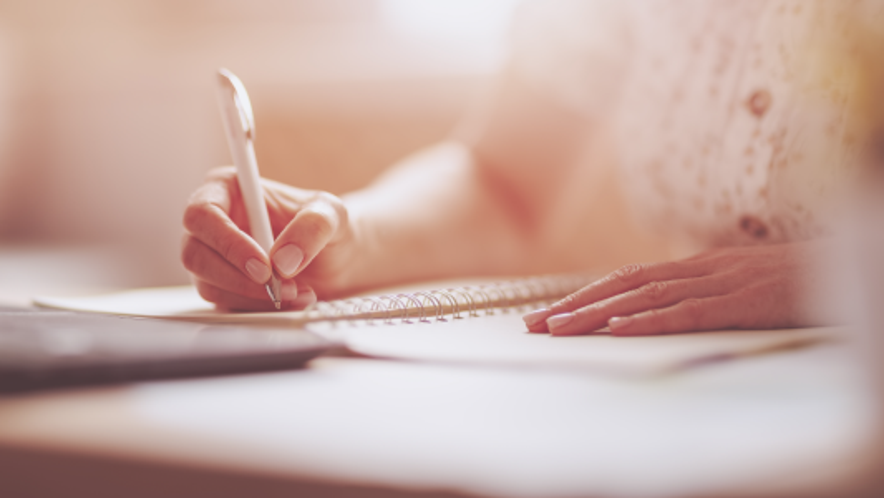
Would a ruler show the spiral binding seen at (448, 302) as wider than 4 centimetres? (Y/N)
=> N
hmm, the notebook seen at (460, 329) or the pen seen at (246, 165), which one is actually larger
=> the notebook
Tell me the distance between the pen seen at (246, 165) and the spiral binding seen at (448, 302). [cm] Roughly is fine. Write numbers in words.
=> fourteen centimetres
